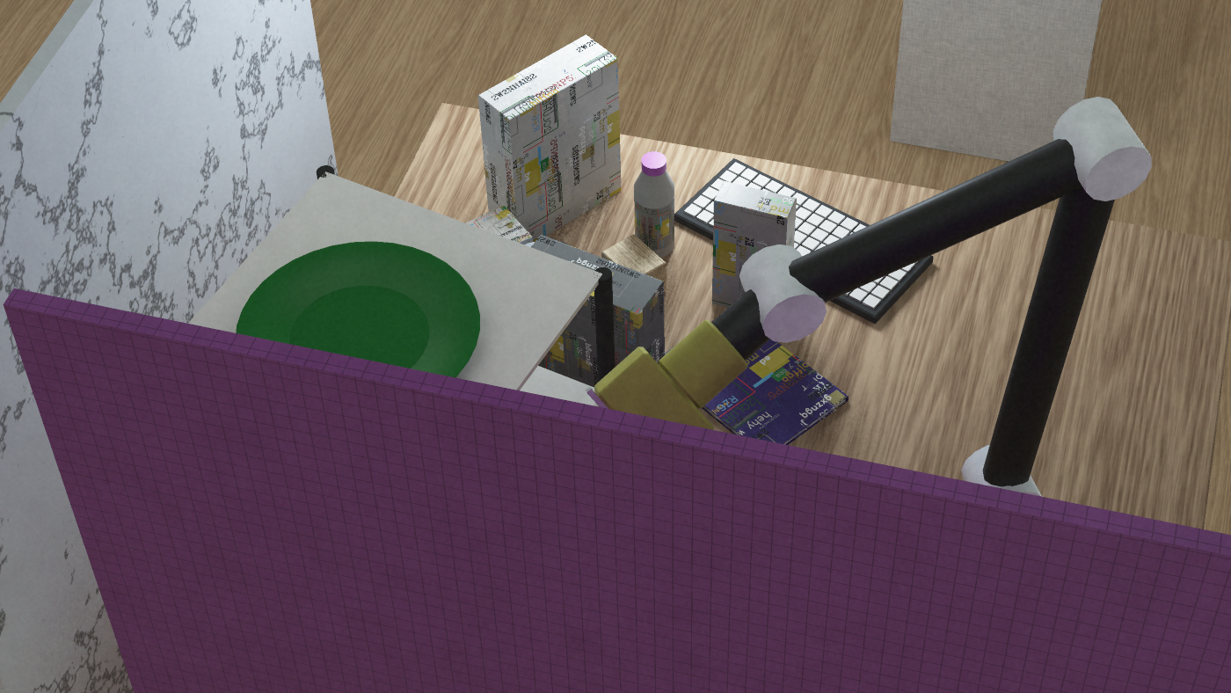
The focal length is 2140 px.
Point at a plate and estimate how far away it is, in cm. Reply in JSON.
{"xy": [369, 307], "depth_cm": 210.3}
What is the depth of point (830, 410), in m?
2.482
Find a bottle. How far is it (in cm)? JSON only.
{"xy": [655, 205], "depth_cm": 259.3}
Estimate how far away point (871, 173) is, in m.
3.908
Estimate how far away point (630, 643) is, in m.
1.925
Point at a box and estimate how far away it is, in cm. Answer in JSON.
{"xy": [553, 137], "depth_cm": 258.5}
